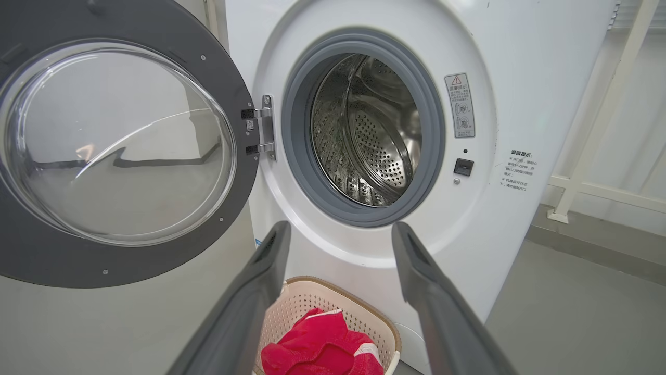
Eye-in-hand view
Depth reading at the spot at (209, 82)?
43.3 cm.

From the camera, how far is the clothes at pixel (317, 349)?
46.0 cm.

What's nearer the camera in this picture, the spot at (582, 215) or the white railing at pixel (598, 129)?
The white railing at pixel (598, 129).

